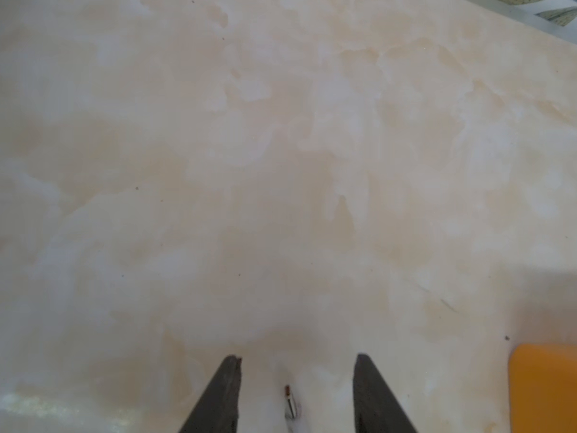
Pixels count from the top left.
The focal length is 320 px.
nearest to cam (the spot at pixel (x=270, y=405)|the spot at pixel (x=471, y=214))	The spot at pixel (x=270, y=405).
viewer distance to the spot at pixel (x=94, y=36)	122 mm.
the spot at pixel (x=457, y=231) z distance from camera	138 mm.
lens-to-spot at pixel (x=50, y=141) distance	116 mm.
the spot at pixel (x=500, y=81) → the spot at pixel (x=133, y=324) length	189 mm.
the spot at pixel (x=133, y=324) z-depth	114 mm.
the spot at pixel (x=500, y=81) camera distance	152 mm.
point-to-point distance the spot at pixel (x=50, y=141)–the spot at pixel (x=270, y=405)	117 mm.
